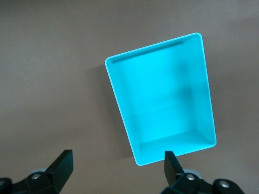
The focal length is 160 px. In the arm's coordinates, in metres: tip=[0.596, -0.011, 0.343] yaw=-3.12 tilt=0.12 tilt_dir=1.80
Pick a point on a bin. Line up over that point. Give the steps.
Bin: pixel (162, 101)
Where the gripper would land: (123, 93)
Offset right in the image ≈ 0.121 m
Offset up in the image ≈ -0.029 m
Image right, in the arm's axes = (cos(yaw), sin(yaw)) = (cos(-3.12), sin(-3.12)) = (-1.000, -0.022)
Image up, in the arm's axes = (-sin(yaw), cos(yaw)) = (0.022, -1.000)
Move = offset right * image right + offset up * image up = 0.121 * (-1.000, -0.022) + (-0.029) * (0.022, -1.000) = (-0.122, 0.026) m
Target = tip + move = (0.596, -0.011) + (-0.122, 0.026) = (0.474, 0.015) m
Length of the move = sqrt((-0.122)^2 + 0.026^2) = 0.125 m
Lined up before the move (within 0.02 m)? 0.125 >= 0.02, so no
